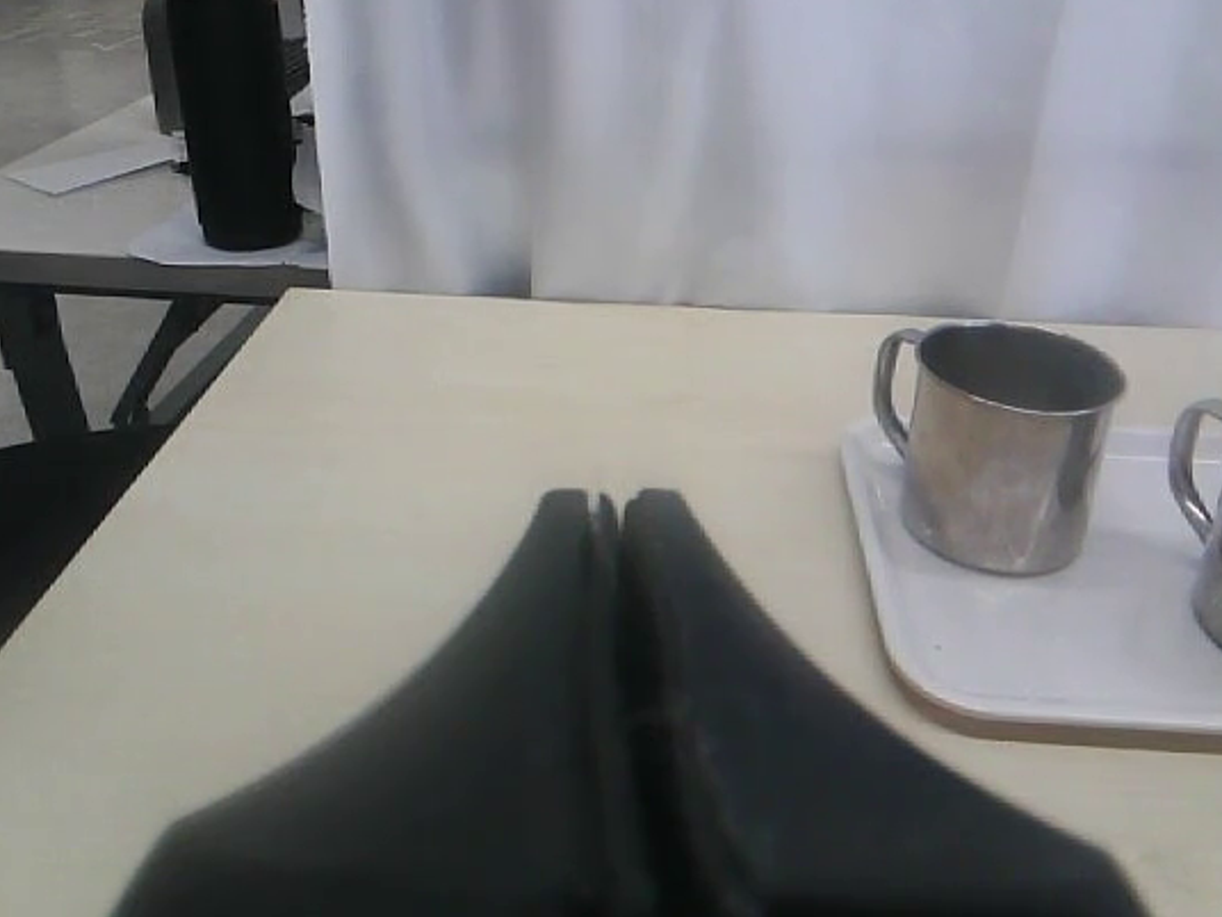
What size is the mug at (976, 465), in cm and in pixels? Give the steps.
Actual span: about 11.8 cm
Edges: (953, 560), (1012, 325)
Span in the image = sqrt((1012 - 953)^2 + (560 - 325)^2) = 242 px
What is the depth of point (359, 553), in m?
0.51
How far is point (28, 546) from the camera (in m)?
0.58
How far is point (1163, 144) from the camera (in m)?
0.69
